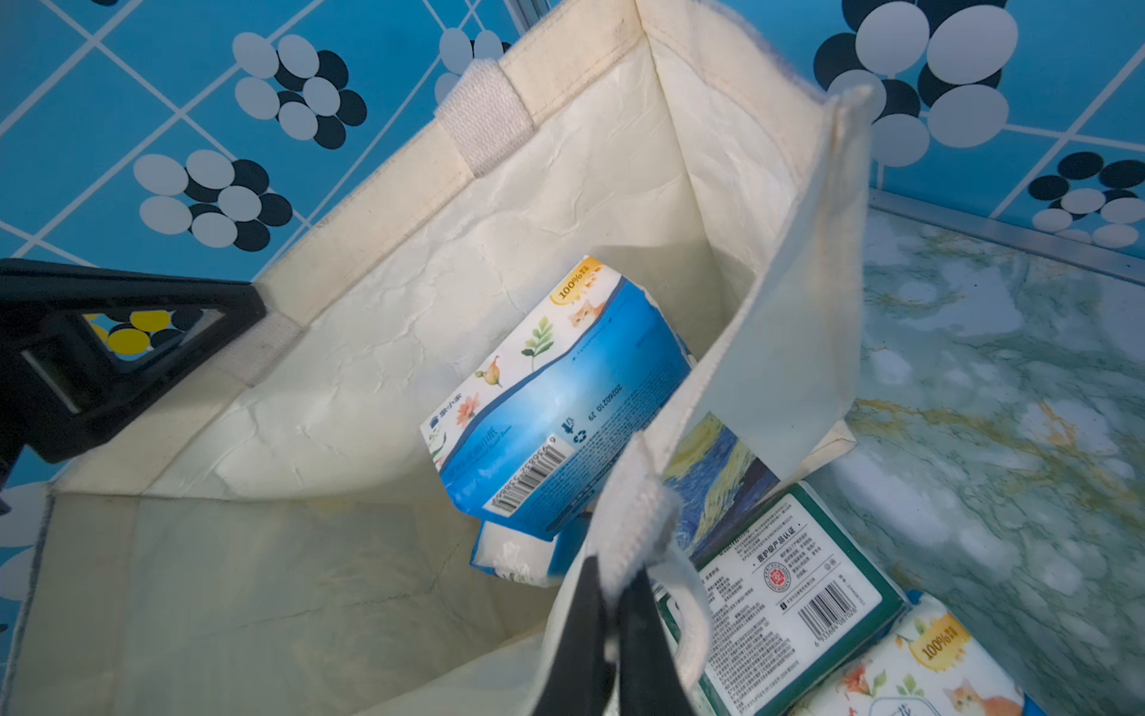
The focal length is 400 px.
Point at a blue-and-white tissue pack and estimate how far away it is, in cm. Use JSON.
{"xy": [526, 436], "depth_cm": 19.5}
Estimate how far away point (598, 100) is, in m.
0.190
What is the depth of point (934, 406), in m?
0.333
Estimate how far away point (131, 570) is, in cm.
19.3
